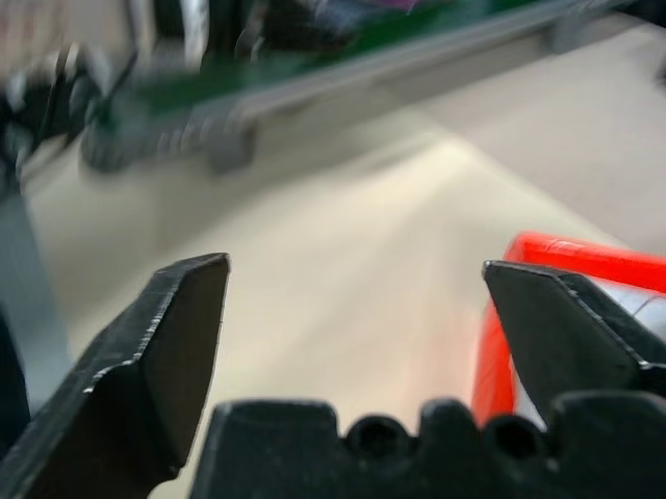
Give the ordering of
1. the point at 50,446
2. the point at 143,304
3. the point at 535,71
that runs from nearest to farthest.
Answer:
1. the point at 50,446
2. the point at 143,304
3. the point at 535,71

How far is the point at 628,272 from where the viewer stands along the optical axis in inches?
7.66

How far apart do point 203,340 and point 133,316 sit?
0.018m

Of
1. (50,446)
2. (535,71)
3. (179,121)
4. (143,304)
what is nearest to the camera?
(50,446)

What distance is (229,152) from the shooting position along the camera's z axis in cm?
35.5

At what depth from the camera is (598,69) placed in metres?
0.448

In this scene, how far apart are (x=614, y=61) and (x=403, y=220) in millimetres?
352

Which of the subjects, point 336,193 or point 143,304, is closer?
point 143,304

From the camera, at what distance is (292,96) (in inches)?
13.67

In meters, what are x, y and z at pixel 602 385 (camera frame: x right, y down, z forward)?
(0.043, 0.022, 0.065)

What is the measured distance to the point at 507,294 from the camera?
0.095m

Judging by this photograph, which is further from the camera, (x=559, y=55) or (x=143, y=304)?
(x=559, y=55)

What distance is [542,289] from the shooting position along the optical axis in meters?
0.080

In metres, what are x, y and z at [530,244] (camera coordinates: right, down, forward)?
(0.103, -0.002, 0.208)

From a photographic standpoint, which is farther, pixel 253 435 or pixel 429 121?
pixel 429 121

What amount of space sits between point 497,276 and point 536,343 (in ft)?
0.069

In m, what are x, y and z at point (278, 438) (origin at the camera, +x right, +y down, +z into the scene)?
(-0.006, 0.024, 0.051)

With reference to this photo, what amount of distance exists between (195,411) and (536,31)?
508 millimetres

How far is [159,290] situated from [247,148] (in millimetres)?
313

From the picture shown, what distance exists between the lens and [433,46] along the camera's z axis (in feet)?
1.243

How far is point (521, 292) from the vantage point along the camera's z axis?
3.47 inches

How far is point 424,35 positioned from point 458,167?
132 millimetres

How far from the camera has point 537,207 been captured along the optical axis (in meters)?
0.317
